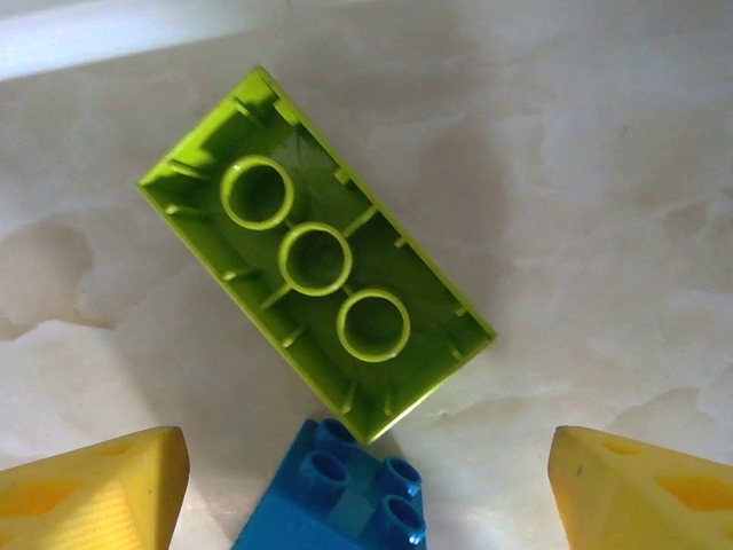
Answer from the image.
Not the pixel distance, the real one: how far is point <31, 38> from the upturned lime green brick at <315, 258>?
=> 8.5 centimetres
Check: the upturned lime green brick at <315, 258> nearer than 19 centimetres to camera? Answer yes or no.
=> Yes
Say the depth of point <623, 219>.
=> 9.7 centimetres
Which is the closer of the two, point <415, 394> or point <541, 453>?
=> Point <415, 394>
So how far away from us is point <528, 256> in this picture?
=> 9.9 centimetres
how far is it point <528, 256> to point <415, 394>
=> 4.2 centimetres
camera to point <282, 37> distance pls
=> 10.0 centimetres
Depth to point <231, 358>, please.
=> 10.6 centimetres
